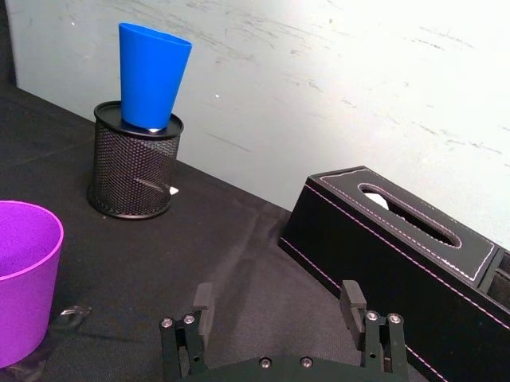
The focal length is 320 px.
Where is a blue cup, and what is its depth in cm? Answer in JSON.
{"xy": [154, 56], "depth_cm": 26.1}
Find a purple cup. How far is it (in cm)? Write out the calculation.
Position in the image: (30, 230)
Edge pixels: (31, 204), (31, 352)
Size in pixels = 352 - 204 = 148 px
Physical size ≈ 9.0 cm
Distance = focal length · physical size / size in pixels = 320 · 9.0 / 148 = 19.5 cm
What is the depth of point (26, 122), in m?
0.432
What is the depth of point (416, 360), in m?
0.279
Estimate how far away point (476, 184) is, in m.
0.589
